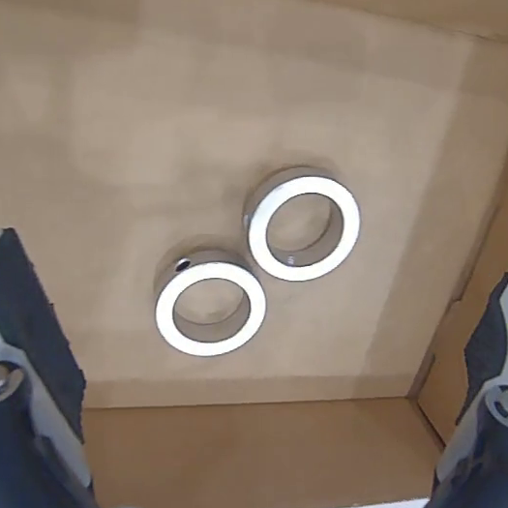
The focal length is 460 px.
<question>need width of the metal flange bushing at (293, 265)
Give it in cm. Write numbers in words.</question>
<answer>Five centimetres</answer>
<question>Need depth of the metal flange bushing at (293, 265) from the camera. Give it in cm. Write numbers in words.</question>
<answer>Twenty-one centimetres</answer>
